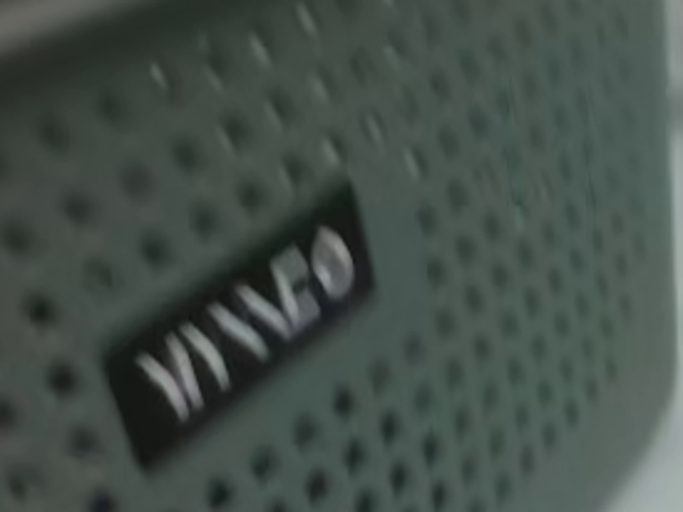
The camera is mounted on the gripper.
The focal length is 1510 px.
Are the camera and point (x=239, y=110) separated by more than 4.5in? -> Yes
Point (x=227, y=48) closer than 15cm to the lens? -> No
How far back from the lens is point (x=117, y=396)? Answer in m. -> Maybe 0.219m.
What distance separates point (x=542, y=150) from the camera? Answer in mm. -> It's about 302mm away.
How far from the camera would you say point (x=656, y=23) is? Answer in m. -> It's 0.339m away.
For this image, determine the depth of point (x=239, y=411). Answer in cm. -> I'd estimate 23.8cm.
